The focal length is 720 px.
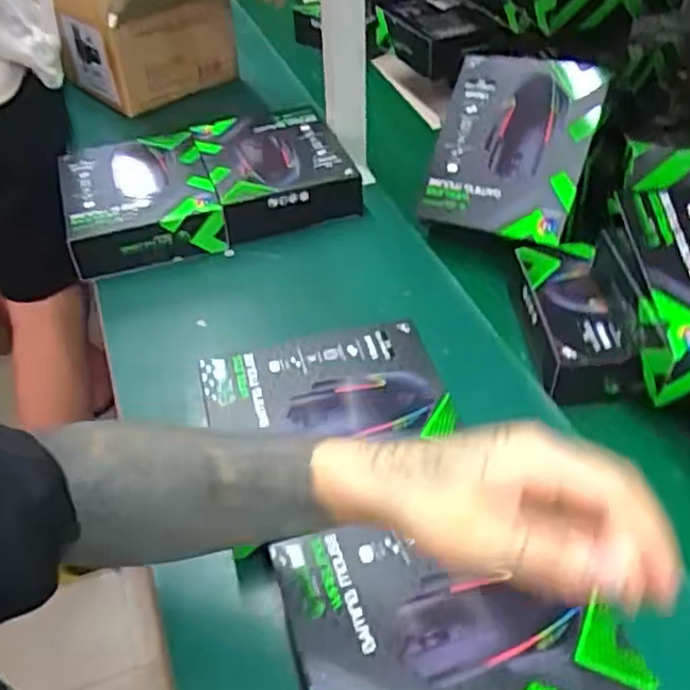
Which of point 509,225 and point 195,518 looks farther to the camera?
point 509,225

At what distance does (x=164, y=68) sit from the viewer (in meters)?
1.020

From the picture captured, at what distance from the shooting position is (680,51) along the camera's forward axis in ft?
3.072

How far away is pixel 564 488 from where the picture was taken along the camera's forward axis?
305mm

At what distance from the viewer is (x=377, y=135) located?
1116 millimetres

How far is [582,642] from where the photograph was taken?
0.411 meters

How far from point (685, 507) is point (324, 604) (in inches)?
11.55

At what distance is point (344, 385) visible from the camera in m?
0.565

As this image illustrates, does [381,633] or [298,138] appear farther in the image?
[298,138]

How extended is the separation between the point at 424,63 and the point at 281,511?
0.741 meters

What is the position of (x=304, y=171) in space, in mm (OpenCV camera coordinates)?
(-44, -187, 783)

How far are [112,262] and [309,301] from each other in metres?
0.205

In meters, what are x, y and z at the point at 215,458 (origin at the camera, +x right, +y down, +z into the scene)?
(-0.068, 0.059, 0.379)

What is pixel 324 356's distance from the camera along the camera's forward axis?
58.2cm

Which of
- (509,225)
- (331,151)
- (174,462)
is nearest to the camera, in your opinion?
(174,462)

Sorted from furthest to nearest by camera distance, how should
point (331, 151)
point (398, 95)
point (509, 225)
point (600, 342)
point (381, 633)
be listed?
point (398, 95) > point (331, 151) > point (509, 225) > point (600, 342) > point (381, 633)

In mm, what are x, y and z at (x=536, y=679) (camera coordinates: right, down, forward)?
(105, 184, 396)

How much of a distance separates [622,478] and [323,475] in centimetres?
13.5

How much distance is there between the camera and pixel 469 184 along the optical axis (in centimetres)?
73.0

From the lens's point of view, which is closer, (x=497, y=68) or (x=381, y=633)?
(x=381, y=633)

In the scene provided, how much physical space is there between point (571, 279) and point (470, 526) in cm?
39.9

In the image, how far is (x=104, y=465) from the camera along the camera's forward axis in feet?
1.275

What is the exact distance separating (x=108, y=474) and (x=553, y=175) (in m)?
0.505
